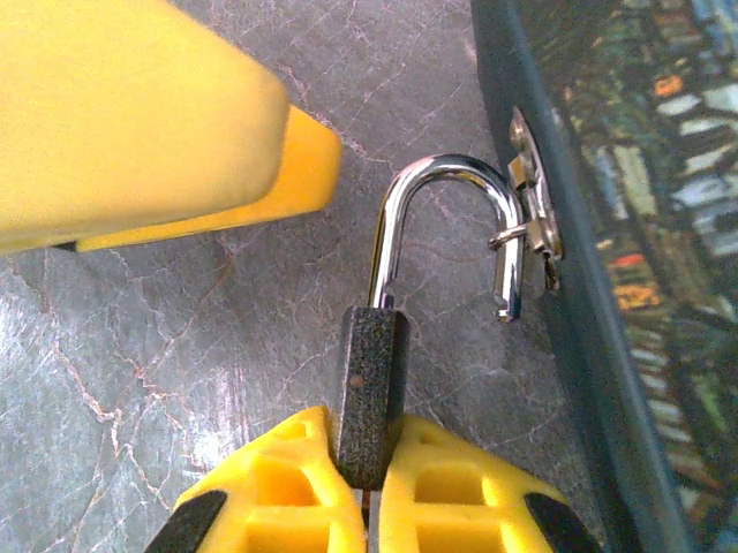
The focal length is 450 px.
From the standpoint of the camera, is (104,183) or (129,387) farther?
(129,387)

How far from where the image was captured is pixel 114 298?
0.16 m

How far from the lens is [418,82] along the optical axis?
0.491 ft

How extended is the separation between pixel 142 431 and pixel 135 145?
0.409 ft

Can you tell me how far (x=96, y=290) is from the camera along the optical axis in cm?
16.3

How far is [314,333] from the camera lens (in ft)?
0.44

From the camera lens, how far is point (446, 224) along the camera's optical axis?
13.2 centimetres

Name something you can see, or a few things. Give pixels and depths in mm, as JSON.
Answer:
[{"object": "padlock", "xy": [369, 392], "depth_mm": 72}]

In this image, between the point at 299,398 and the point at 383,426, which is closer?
the point at 383,426

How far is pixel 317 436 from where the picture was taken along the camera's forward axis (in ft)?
0.27

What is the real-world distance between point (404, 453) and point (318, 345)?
61mm

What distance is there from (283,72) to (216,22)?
4.9 cm

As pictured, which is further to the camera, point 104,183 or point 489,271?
point 489,271

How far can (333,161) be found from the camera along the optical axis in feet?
0.30

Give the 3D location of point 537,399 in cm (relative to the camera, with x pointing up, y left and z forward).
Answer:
(-3.1, -4.1, 11.1)

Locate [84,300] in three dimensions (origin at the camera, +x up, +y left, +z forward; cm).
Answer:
(-1.0, 10.6, 16.4)

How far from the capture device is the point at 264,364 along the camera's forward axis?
5.33 inches

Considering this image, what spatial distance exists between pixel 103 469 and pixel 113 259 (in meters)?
0.07
